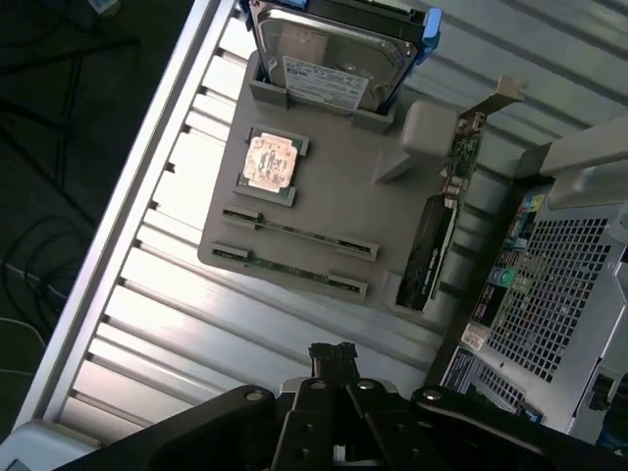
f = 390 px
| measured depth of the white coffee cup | No white coffee cup in this image |
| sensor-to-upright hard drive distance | 0.247 meters |
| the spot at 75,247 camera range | 1.187 meters |
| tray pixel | 342,195 |
